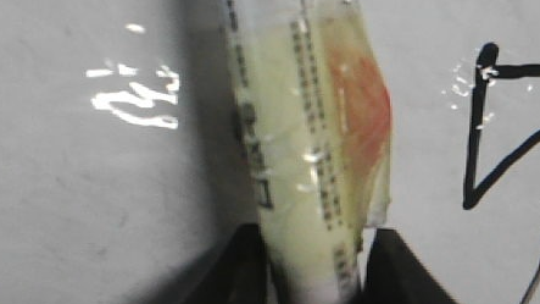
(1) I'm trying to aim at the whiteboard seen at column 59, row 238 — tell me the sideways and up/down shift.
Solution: 4.0 cm to the left, 1.9 cm up
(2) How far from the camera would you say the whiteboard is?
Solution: 9.4 cm
